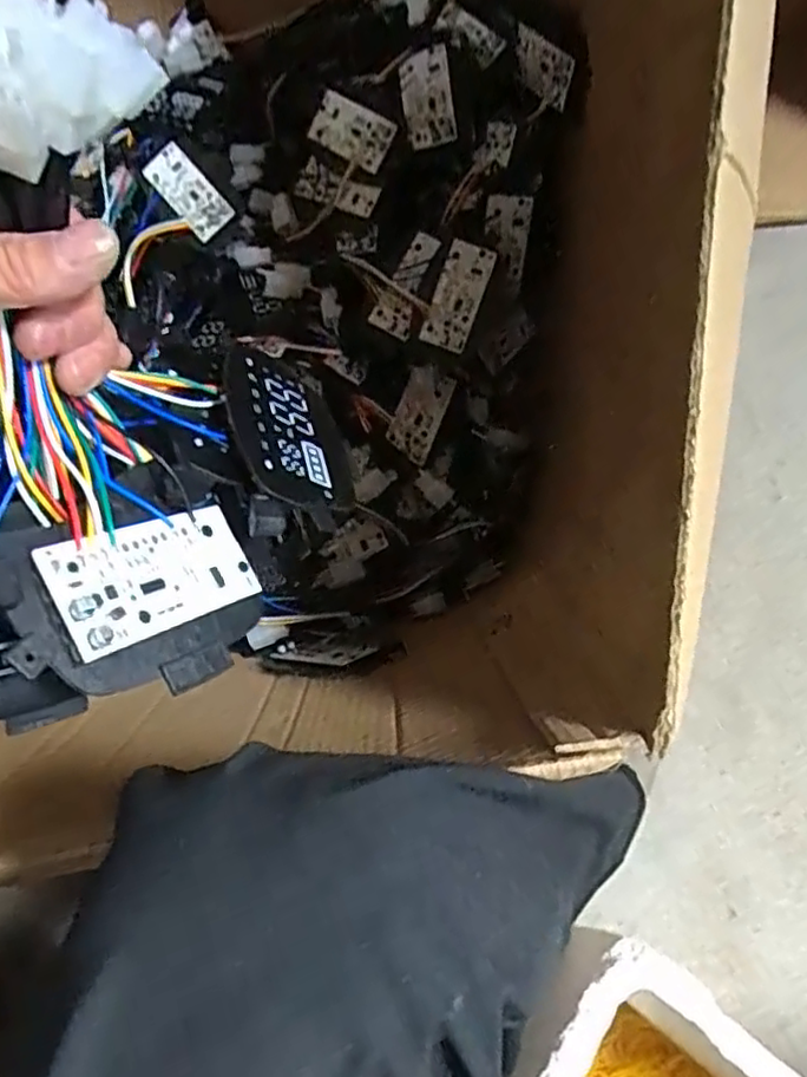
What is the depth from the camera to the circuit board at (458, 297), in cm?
57.9
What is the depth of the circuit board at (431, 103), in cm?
57.9
